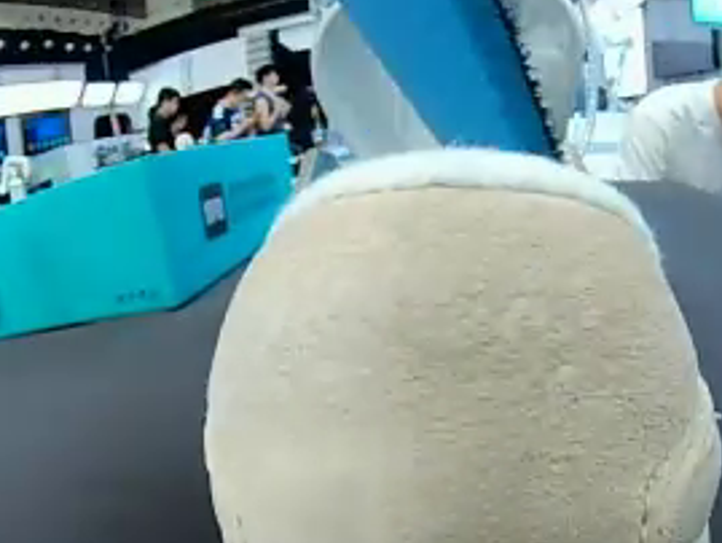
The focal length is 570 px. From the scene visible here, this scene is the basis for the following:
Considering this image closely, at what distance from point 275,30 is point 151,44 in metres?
1.72

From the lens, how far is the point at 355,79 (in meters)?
0.15

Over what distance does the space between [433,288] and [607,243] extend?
0.069ft

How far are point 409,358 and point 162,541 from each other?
175mm

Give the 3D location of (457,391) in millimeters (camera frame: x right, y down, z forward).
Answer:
(10, 13, 59)

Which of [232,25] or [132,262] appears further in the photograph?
[232,25]

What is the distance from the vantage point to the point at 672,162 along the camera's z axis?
1066mm

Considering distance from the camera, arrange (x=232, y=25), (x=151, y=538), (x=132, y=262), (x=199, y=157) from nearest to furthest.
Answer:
(x=151, y=538) < (x=132, y=262) < (x=199, y=157) < (x=232, y=25)

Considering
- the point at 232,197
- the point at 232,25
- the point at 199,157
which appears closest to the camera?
the point at 199,157

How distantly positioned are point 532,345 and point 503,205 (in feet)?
0.05

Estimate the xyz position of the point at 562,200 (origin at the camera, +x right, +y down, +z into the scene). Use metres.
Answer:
(0.023, -0.009, 0.062)

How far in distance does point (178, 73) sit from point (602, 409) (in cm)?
756.5

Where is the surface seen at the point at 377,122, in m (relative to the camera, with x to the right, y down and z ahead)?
(0.003, -0.042, 0.158)

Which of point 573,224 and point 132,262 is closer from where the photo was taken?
point 573,224

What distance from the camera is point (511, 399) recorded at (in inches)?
2.29

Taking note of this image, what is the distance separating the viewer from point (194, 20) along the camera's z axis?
653.7cm

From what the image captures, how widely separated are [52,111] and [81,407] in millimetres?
7563

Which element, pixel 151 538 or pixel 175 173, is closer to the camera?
pixel 151 538

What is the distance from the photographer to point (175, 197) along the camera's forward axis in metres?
0.51

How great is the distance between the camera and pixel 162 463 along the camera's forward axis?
24.6cm

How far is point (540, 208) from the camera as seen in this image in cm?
6.2

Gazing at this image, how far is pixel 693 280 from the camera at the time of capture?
38.3 centimetres

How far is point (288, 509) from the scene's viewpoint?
6.4 centimetres
